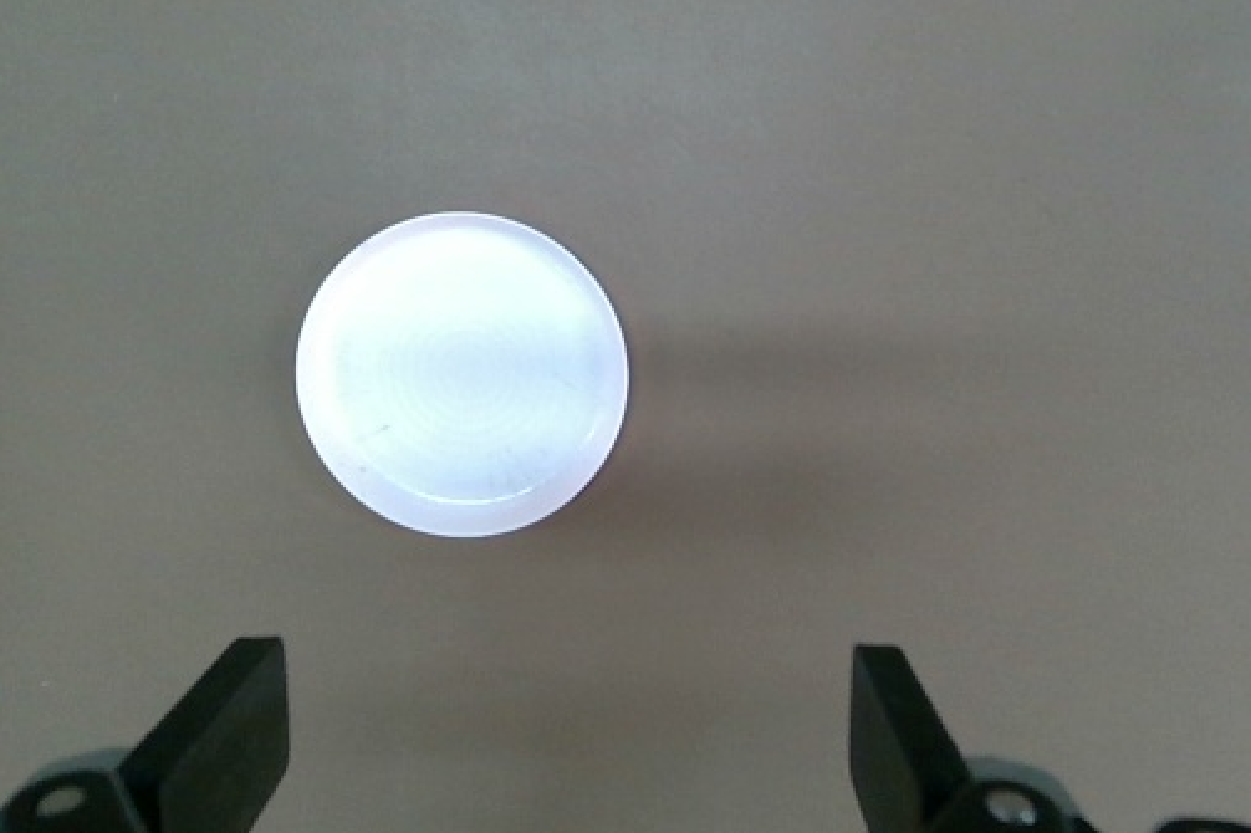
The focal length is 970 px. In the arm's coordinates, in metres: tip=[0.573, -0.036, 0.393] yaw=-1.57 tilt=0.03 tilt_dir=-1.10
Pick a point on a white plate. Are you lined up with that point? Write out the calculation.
White plate: pixel (463, 374)
Where the gripper would land: (598, 353)
Gap right in the image: about -0.077 m
Gap up in the image: about -0.012 m
Image right, in the arm's axes = (cos(yaw), sin(yaw)) = (cos(-1.57), sin(-1.57)) = (0.001, -1.000)
Image up, in the arm's axes = (-sin(yaw), cos(yaw)) = (1.000, 0.001)
Move = gap right * image right + gap up * image up = -0.077 * (0.001, -1.000) + (-0.012) * (1.000, 0.001) = (-0.012, 0.077) m
Target = tip + move = (0.573, -0.036) + (-0.012, 0.077) = (0.561, 0.041) m
Length of the move = sqrt((-0.012)^2 + 0.077^2) = 0.078 m
Lined up (within 0.02 m)? 0.078 >= 0.02, so no
